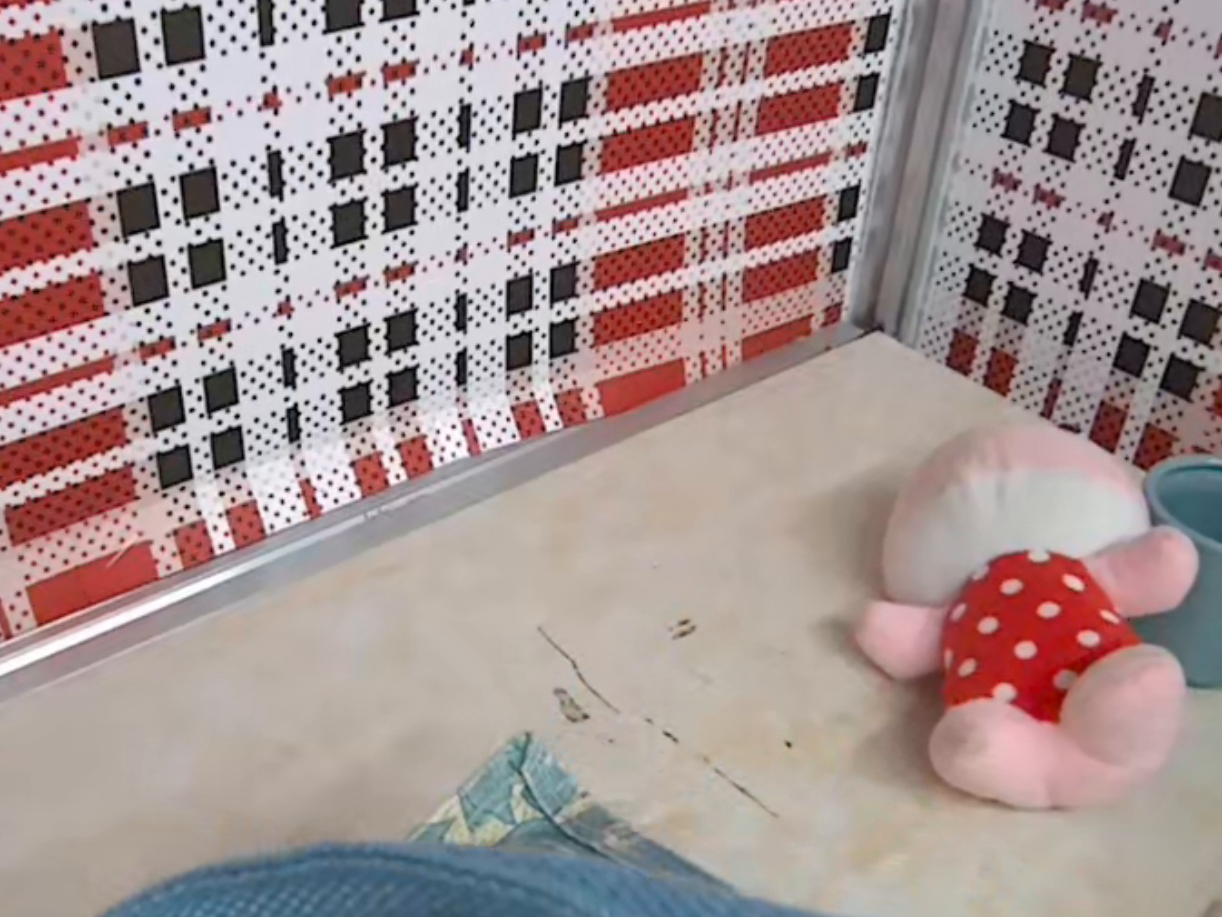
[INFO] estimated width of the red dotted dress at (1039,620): 7.4cm
